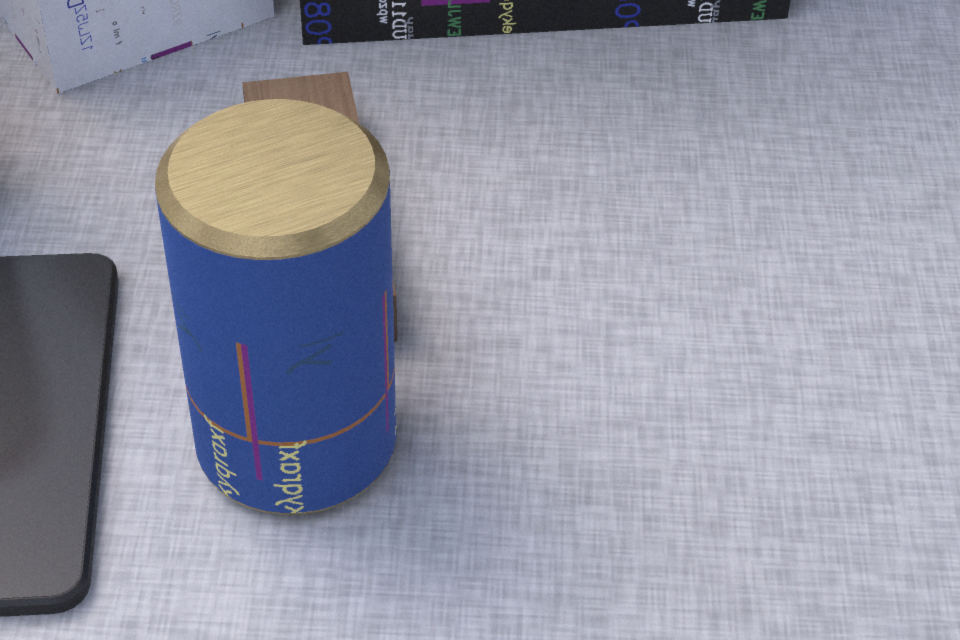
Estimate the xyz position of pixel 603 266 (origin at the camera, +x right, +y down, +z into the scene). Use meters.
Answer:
(0.045, -0.020, 0.642)

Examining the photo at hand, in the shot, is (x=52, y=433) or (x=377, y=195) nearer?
(x=377, y=195)

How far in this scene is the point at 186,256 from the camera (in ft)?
1.594

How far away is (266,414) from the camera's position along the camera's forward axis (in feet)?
1.711

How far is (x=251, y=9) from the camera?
2.398 feet

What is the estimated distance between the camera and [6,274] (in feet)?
2.041

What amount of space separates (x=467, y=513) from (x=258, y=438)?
0.248 feet

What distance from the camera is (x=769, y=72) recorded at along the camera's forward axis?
722 mm

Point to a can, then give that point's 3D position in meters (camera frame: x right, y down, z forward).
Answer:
[283, 301], at (-0.054, -0.005, 0.487)

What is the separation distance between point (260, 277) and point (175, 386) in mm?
131

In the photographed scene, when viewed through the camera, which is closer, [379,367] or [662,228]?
[379,367]

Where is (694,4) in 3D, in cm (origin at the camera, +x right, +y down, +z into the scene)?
(9.0, -13.2, 73.5)

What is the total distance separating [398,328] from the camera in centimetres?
61.9

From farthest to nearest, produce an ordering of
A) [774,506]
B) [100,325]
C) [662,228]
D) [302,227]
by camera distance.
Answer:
[662,228], [100,325], [774,506], [302,227]

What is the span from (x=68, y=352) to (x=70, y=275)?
0.122 ft

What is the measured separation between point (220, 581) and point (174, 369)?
0.298ft

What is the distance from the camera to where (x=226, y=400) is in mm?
523

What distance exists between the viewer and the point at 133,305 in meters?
0.624
